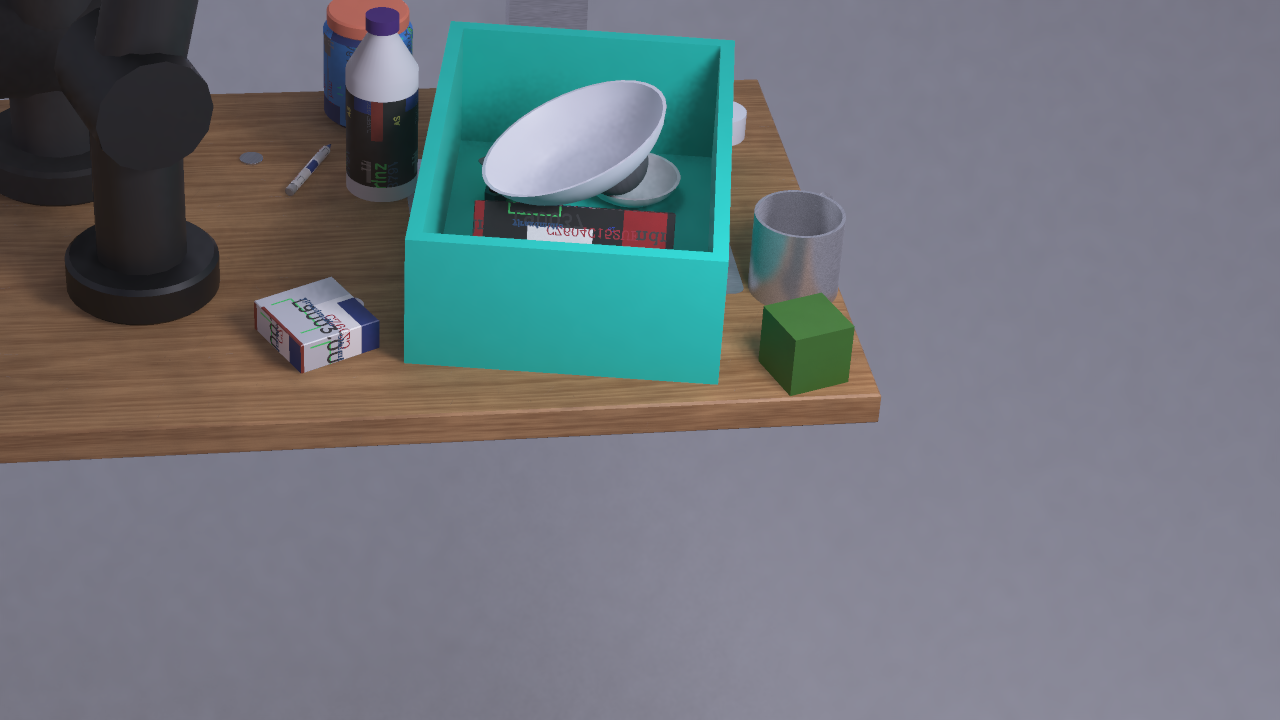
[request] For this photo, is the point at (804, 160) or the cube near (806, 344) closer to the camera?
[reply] the cube near (806, 344)
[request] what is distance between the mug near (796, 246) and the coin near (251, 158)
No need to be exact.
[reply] 0.5 metres
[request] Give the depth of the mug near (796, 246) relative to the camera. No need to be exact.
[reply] 2.4 metres
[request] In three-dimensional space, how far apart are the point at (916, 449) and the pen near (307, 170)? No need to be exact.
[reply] 1.4 metres
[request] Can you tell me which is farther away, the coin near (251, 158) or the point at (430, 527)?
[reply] the point at (430, 527)
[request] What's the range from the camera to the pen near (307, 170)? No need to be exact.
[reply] 2.6 metres
